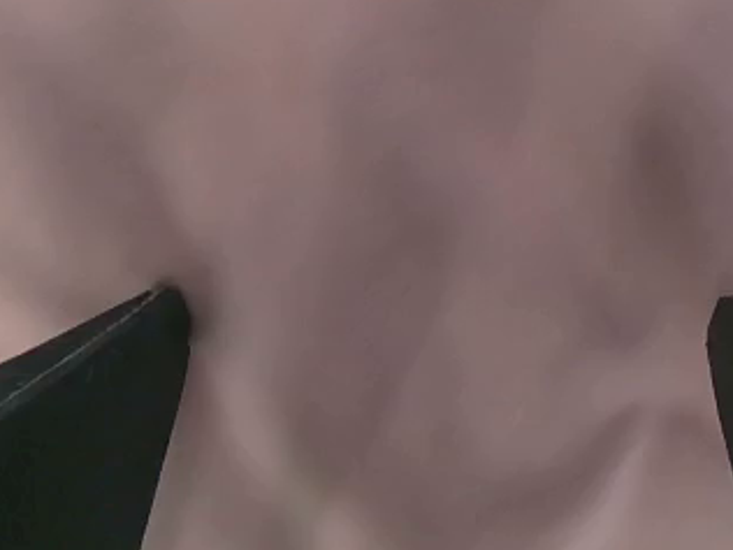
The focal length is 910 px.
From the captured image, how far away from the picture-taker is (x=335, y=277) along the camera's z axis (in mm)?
145

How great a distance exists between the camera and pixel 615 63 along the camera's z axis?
13.4 cm

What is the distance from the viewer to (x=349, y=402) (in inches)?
5.88

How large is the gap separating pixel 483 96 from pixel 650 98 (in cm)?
2.6

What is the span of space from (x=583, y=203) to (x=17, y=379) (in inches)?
3.32

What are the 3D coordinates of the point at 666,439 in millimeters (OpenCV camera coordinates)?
(51, 28, 151)

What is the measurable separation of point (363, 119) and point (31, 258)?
0.188ft

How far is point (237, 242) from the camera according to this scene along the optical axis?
0.146 meters

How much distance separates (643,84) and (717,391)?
0.051 m

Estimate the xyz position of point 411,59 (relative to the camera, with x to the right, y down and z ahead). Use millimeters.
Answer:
(7, -33, 136)

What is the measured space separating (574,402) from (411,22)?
0.066 m

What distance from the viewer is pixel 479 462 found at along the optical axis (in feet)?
0.492

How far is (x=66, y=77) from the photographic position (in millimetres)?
140

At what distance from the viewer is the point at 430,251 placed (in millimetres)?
144

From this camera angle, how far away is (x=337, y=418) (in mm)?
150

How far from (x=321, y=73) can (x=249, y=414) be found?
0.055m

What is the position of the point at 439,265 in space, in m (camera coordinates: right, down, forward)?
(0.012, -0.002, 0.144)

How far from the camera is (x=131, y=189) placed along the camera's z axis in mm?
146
